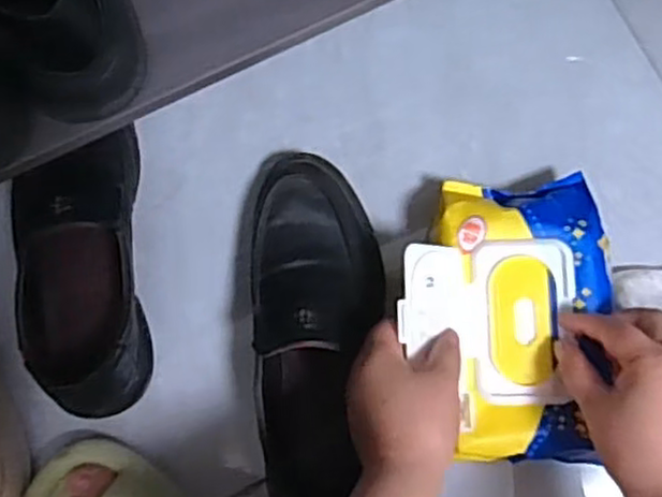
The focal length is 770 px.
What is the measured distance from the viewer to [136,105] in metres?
0.487

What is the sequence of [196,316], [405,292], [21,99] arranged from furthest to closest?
[196,316] > [405,292] > [21,99]

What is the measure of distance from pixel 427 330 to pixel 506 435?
9.1 centimetres

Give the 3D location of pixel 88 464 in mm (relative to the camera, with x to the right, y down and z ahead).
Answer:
(-177, 156, 578)

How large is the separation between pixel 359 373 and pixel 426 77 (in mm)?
277

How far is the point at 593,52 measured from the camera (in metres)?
0.637

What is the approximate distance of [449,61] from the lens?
0.643 m

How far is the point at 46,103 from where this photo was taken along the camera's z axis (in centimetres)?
46.0

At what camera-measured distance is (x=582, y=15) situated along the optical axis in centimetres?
64.2

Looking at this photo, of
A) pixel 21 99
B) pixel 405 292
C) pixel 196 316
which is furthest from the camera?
pixel 196 316

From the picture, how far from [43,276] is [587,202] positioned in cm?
41.6

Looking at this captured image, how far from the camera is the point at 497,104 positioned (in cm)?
64.1

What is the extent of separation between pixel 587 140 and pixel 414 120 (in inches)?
5.63

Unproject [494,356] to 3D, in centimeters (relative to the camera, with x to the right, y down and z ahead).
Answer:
(11.4, 7.5, 54.4)

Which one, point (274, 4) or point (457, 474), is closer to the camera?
point (274, 4)

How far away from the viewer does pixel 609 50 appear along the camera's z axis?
638 mm

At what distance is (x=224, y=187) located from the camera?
62.8cm

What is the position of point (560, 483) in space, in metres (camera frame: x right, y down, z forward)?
(0.178, 0.181, 0.613)

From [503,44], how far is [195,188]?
0.285 meters

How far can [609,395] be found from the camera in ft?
1.547

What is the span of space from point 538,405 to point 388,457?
155 mm

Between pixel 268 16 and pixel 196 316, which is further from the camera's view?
pixel 196 316

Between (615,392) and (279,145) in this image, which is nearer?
(615,392)
